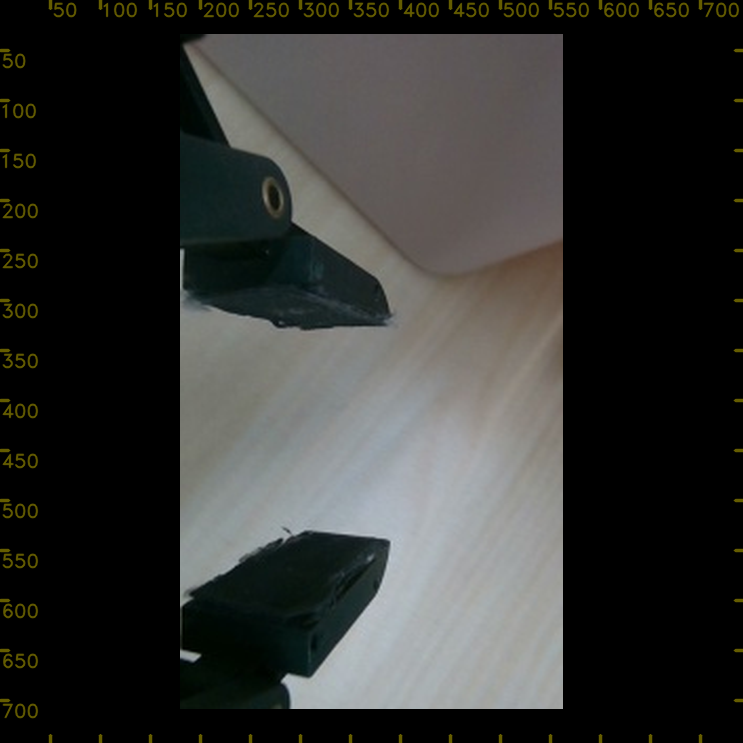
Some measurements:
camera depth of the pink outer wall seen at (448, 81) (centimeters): 10.2
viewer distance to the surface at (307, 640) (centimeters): 6.7
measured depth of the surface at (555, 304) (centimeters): 20.2
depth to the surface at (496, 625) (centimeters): 19.2
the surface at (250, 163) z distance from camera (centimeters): 6.4
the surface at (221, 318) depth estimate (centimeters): 15.7
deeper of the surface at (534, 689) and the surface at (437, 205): surface at (534, 689)
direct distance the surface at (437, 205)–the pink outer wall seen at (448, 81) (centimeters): 4.0
